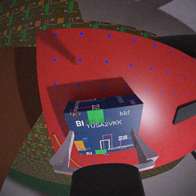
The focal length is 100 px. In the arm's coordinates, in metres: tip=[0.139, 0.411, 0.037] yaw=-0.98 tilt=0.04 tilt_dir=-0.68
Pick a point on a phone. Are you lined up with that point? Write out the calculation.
Phone: pixel (186, 111)
Going straight down, the gripper lands at: (100, 113)
Gap right in the image ≈ 0.298 m
Gap up in the image ≈ -0.057 m, ignoring height (the point only appears above the landing spot because of the viewpoint)
Image right, in the arm's axes = (cos(yaw), sin(yaw)) = (cos(-0.98), sin(-0.98)) = (0.557, -0.830)
Image up, in the arm's axes = (-sin(yaw), cos(yaw)) = (0.830, 0.557)
Move = gap right × image right + gap up × image up = 0.298 × (0.557, -0.830) + (-0.057) × (0.830, 0.557) = (0.119, -0.279) m
New position = tip + move = (0.139, 0.411) + (0.119, -0.279) = (0.258, 0.132) m
Distance to move = √(0.119² + (-0.279)²) = 0.303 m
Lined up (within 0.02 m)? 0.303 ≥ 0.02, so no
